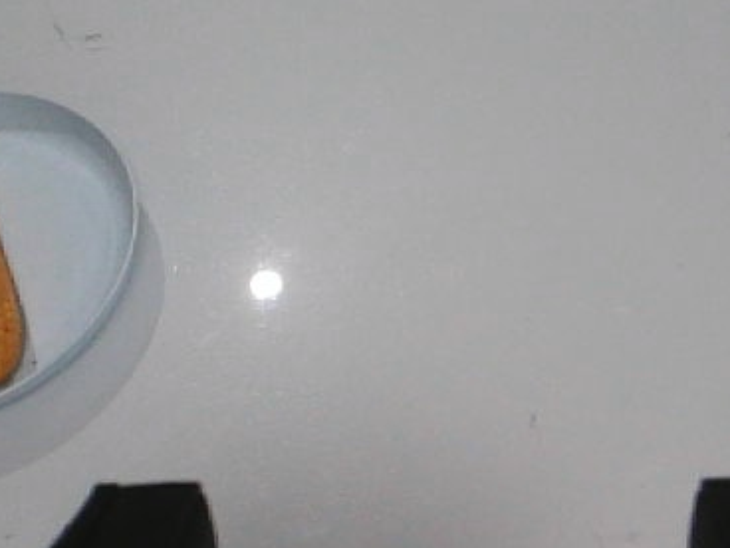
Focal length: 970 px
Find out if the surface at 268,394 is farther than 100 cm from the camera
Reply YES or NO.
NO
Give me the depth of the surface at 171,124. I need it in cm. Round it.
51 cm
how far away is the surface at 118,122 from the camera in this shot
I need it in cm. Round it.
52 cm
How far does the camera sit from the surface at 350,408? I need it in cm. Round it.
42 cm
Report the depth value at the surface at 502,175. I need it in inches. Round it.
19 in
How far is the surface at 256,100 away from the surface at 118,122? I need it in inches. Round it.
3 in
